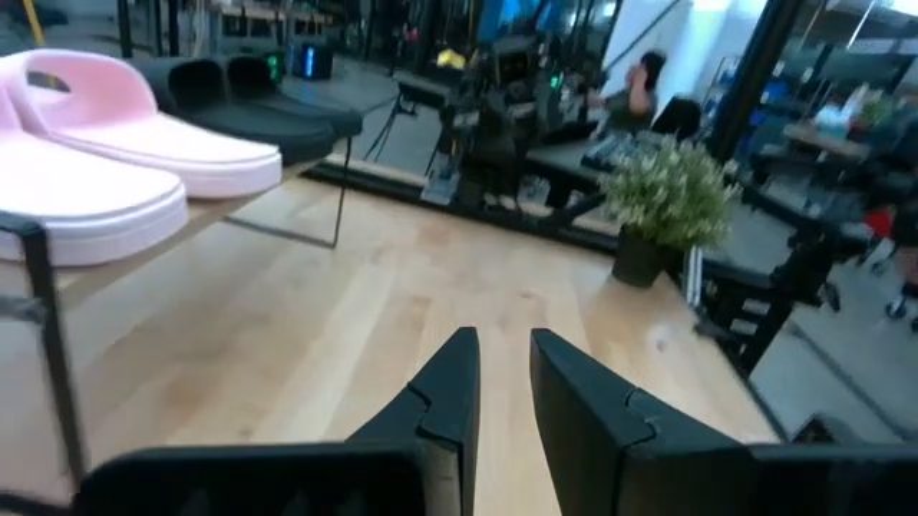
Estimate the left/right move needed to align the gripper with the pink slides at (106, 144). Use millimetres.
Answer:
230 mm left, more or less.
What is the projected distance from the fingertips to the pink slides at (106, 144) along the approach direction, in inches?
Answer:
About 7.6 in along the axis.
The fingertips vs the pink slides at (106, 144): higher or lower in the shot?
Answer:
In the shot, the fingertips appear lower than the pink slides at (106, 144).
